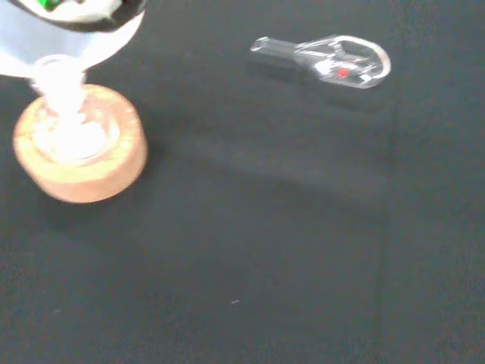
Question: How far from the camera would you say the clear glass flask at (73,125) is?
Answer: 0.292 metres

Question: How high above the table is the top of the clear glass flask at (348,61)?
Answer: 0.020 metres

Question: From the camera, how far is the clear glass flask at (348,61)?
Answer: 0.376 metres

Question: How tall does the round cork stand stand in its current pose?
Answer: 0.032 metres

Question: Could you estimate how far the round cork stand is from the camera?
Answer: 0.303 metres

